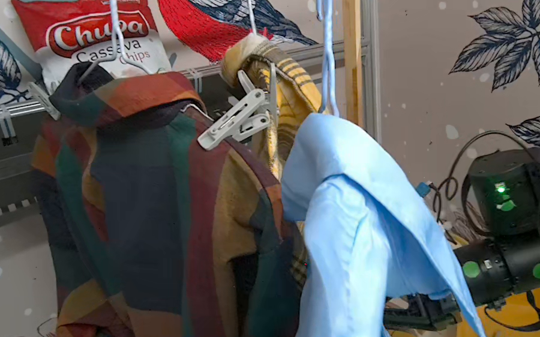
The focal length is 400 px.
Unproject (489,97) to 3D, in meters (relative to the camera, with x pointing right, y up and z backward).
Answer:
(0.442, 0.133, -0.768)

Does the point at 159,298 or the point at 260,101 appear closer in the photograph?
the point at 260,101

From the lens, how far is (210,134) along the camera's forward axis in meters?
0.300

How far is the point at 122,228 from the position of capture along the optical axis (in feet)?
1.241

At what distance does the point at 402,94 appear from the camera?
93.6 cm

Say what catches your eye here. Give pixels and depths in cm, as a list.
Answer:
- check shirt (159,223): 34.3 cm
- whitish clothespin (234,122): 30.6 cm

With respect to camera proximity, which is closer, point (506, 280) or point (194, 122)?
point (194, 122)

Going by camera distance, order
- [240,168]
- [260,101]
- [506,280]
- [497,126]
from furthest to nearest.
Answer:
[497,126]
[506,280]
[260,101]
[240,168]

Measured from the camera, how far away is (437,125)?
0.884 metres

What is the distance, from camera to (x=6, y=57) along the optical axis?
60.9cm

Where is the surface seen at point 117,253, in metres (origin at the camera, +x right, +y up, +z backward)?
(-0.139, -0.074, -0.391)

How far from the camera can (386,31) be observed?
92.5cm

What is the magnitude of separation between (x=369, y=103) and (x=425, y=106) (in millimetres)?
151

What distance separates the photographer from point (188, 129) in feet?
1.002

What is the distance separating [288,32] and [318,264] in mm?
830

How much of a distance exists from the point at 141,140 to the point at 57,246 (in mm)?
260

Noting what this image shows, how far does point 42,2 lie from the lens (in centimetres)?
61.3

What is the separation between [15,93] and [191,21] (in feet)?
0.974
